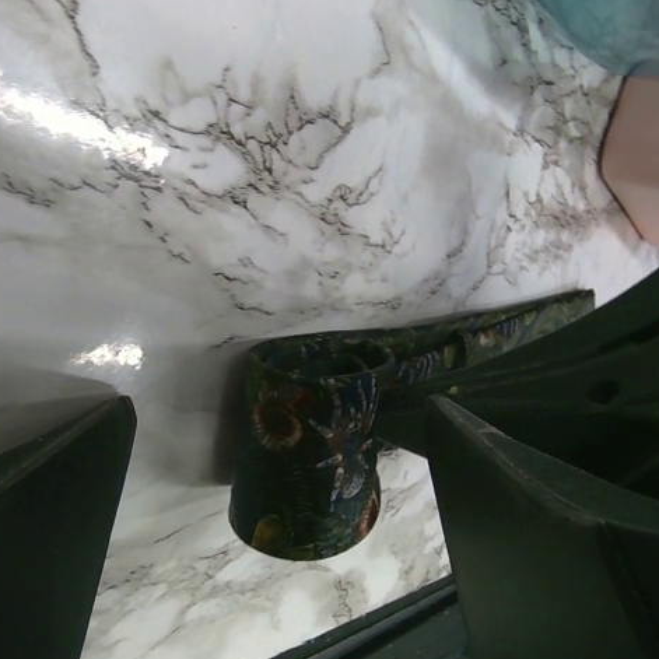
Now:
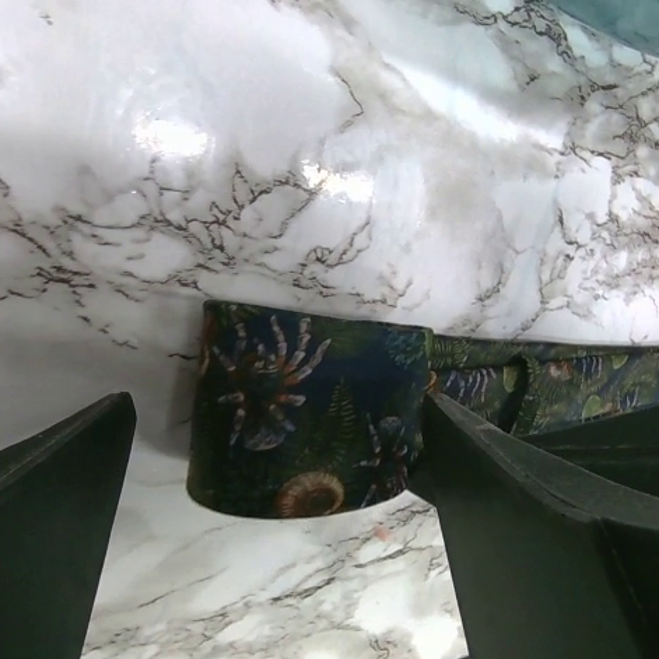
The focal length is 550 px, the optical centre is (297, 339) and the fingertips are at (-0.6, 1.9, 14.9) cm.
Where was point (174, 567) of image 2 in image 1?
[190, 501]
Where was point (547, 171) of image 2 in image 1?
[503, 148]
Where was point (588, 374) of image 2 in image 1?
[508, 335]
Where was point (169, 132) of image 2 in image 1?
[244, 44]
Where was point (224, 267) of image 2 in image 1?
[270, 191]
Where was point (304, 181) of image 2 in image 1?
[340, 118]
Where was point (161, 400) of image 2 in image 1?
[201, 321]
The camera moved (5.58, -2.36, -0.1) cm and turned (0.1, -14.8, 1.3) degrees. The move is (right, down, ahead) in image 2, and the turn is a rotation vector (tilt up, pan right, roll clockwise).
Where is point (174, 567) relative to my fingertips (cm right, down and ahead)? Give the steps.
Match in image 1: (190, 501)
Lens distortion: small
With the camera's turn undone = (190, 501) rotated by (-0.1, 14.8, -1.3) degrees = (337, 500)
Disparity in x = 337 - 174 = 163 px
Pixels from centre = 337 - 297 = 40 px
Depth = (focal length * move right - pixels from centre * move ahead) / disparity = (550 * 5.58 - 40 * (-0.1)) / 163 = (3069 - (-4)) / 163 = 3073 / 163 = 18.9 cm
Right of the camera = (x - centre x) * depth / focal length = (174 - 297) * 18.9 / 550 = -4.2 cm
Down from the camera = (y - centre y) * depth / focal length = (567 - 339) * 18.9 / 550 = 7.8 cm
Offset = (right, down, depth) - fingertips = (-4.2, 7.8, 18.9) - (-0.6, 1.9, 14.9) = (-3.6, 5.9, 4.0) cm
Between the fingers? no
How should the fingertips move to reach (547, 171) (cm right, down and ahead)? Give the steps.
Match in image 1: (503, 148)
Lens distortion: small
With the camera's turn undone = (503, 148) rotated by (-0.1, 14.8, -1.3) degrees = (681, 114)
Disparity in x = 681 - 547 = 134 px
Pixels from centre = 681 - 297 = 384 px
Depth = (focal length * move right - pixels from centre * move ahead) / disparity = (550 * 5.58 - 384 * (-0.1)) / 134 = (3069 - (-38.4)) / 134 = 3107.4 / 134 = 23.2 cm
Right of the camera ~ 10.7 cm
Down from the camera ~ -7.2 cm
Offset = (right, down, depth) - fingertips = (10.7, -7.2, 23.2) - (-0.6, 1.9, 14.9) = (11.3, -9.1, 8.3) cm
Between the fingers? no
